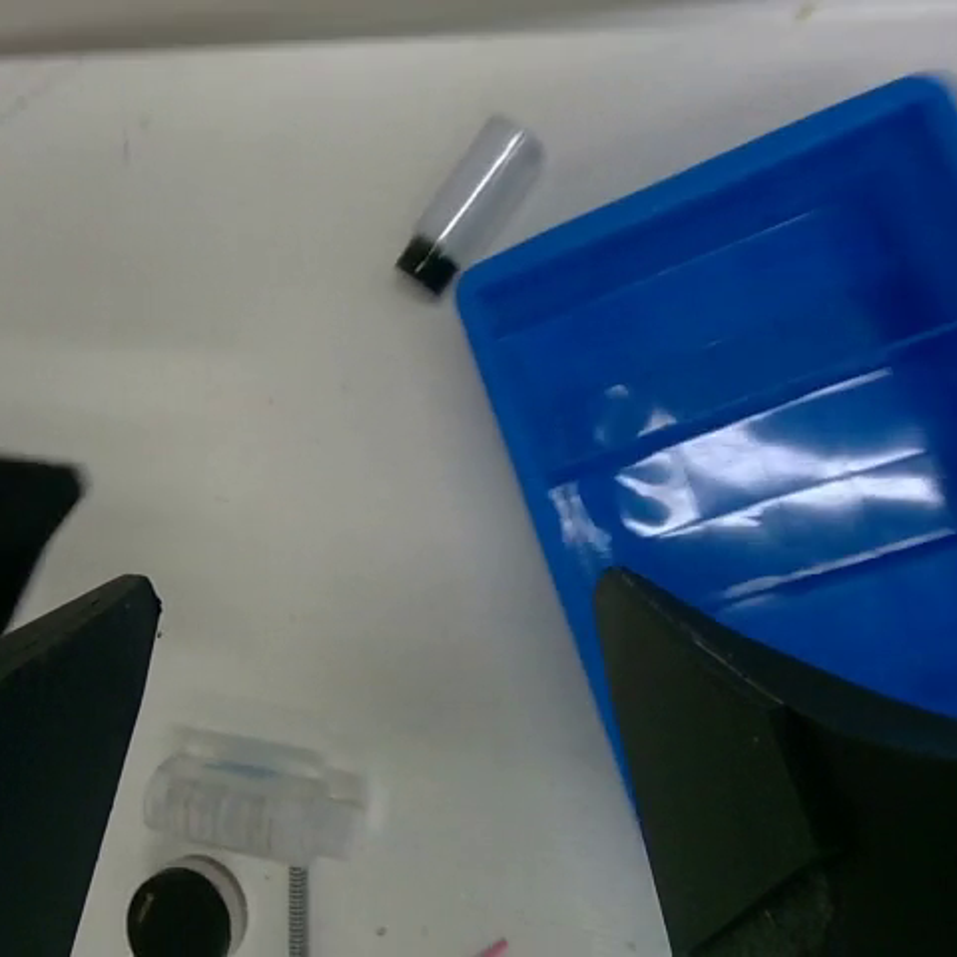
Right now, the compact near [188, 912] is 36.6 centimetres from the gripper tips.
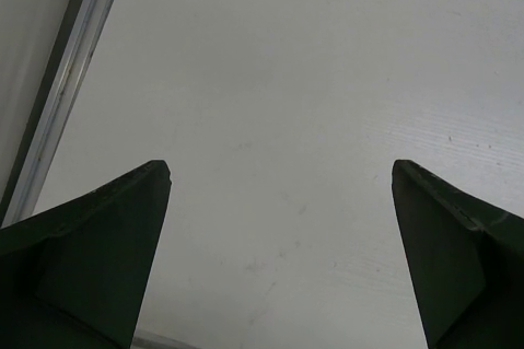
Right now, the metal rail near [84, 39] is 44.5 centimetres from the gripper tips.
